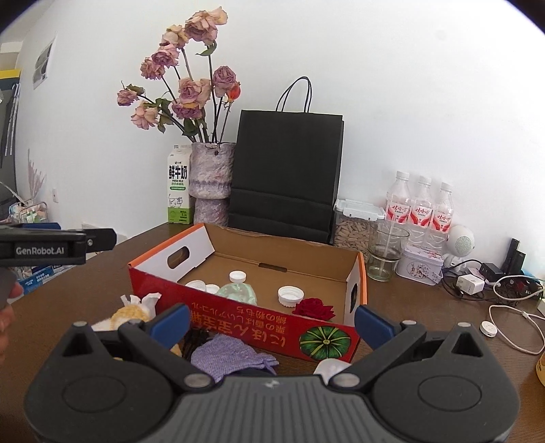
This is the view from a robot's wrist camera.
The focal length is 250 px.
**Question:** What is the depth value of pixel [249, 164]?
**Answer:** 22.9 inches

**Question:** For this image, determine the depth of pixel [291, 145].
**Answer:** 21.1 inches

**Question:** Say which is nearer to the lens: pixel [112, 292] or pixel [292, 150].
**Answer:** pixel [112, 292]

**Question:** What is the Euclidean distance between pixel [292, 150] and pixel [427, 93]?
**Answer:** 15.6 inches

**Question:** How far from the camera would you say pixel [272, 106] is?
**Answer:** 24.2 inches

